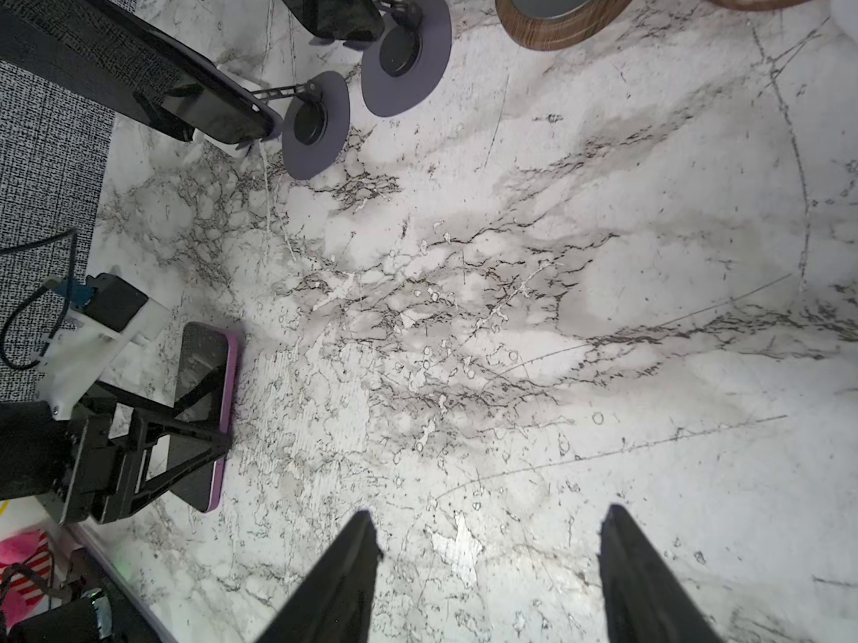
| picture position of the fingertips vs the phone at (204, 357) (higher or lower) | lower |
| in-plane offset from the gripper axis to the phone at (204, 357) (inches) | left by 9 and down by 4 |
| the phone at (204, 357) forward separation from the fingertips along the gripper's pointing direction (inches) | 9 |
